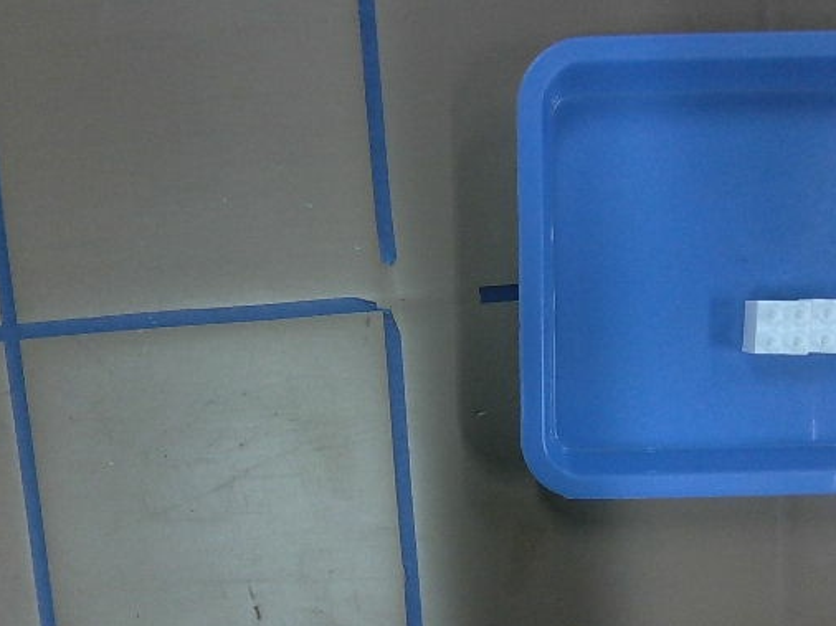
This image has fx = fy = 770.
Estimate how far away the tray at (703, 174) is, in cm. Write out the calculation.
Physical size ≈ 26.3 cm
Edges: (731, 36), (736, 495)
Size in the image = √((736 - 731)² + (495 - 36)²) = 459 px
Distance = focal length × physical size / size in the image = 770 × 26.3 / 459 = 44.1 cm
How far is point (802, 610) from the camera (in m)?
0.495
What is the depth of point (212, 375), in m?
0.484
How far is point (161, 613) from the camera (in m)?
0.501
